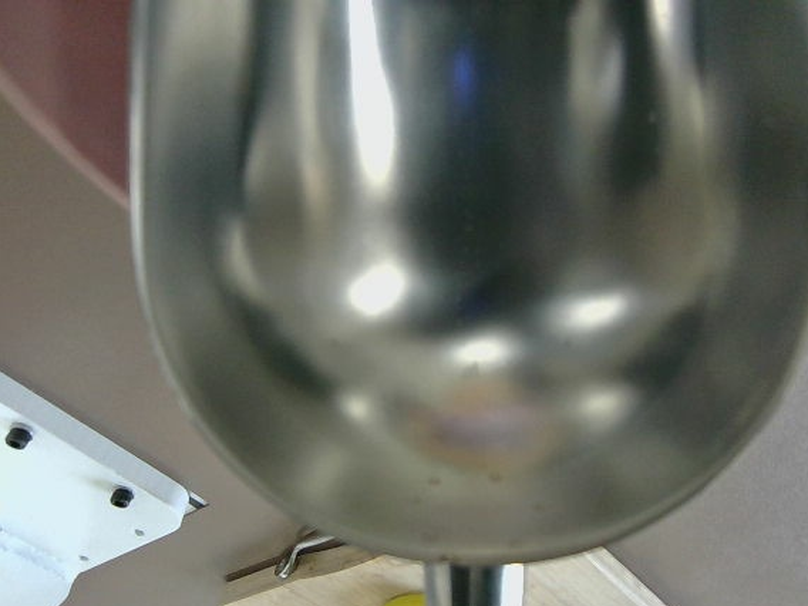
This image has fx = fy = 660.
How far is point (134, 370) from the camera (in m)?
0.305
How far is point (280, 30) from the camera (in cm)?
11.8
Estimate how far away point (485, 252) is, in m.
0.119
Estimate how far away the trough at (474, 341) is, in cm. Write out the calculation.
Actual span: about 11.6 cm
Edge pixels: (155, 341), (804, 341)
Span in the image = 804 - 155 = 649 px
Depth = focal length * actual span / span in the image = 660 * 11.6 / 649 = 11.8 cm
